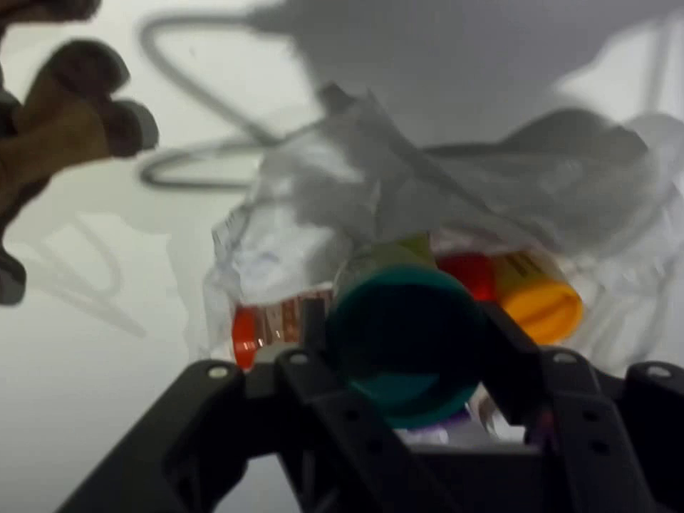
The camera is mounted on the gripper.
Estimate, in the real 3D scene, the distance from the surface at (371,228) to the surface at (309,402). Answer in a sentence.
The distance from the surface at (371,228) to the surface at (309,402) is 8.4 in.
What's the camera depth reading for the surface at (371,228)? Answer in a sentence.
Along the camera's viewing axis, the surface at (371,228) is 12.1 in out.
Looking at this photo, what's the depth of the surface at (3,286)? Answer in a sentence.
Measured from the camera, the surface at (3,286) is 13.3 in away.
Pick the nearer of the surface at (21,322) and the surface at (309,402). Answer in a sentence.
Of the surface at (309,402) and the surface at (21,322), the one nearer the lens is the surface at (309,402).
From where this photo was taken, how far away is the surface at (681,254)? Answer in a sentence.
Along the camera's viewing axis, the surface at (681,254) is 12.5 in out.
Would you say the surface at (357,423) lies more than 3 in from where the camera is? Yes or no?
Yes.
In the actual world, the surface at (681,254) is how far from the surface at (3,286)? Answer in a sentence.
The distance of the surface at (681,254) from the surface at (3,286) is about 16.7 in.
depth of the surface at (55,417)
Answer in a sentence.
From where the picture was taken, the surface at (55,417) is about 16.2 in away.
